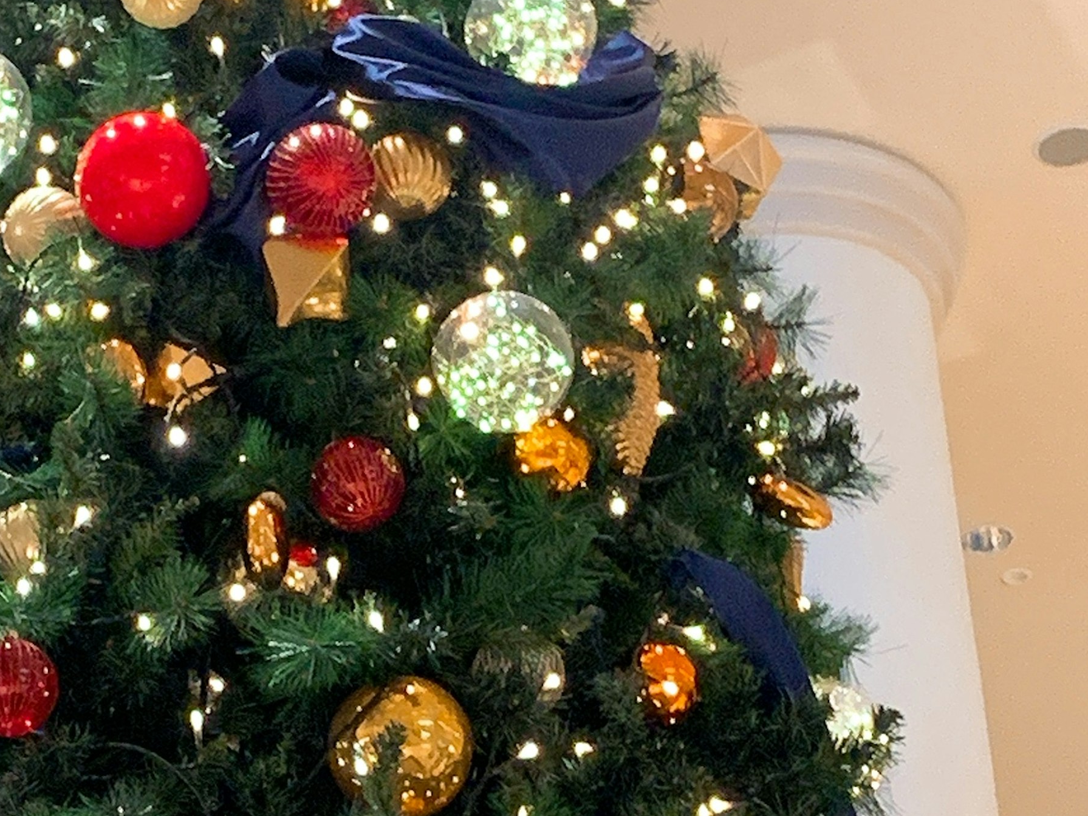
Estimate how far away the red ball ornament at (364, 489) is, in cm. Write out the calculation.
Edges: (358, 435), (358, 531)
Physical span ≈ 8.0 cm
Span in the image = 531 - 435 = 96 px
Focal length ≈ 2870 px
Depth = focal length · physical span / span in the image = 2870 · 8.0 / 96 = 239.2 cm
